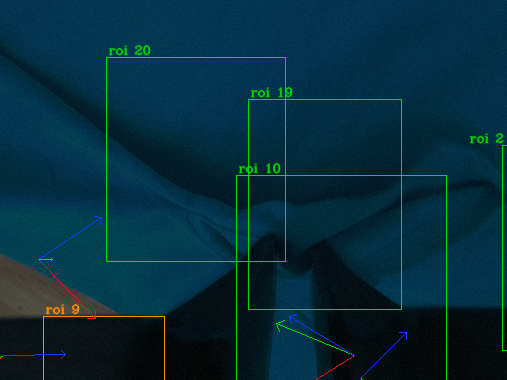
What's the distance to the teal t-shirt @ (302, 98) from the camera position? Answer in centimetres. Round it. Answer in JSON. {"answer_cm": 19}
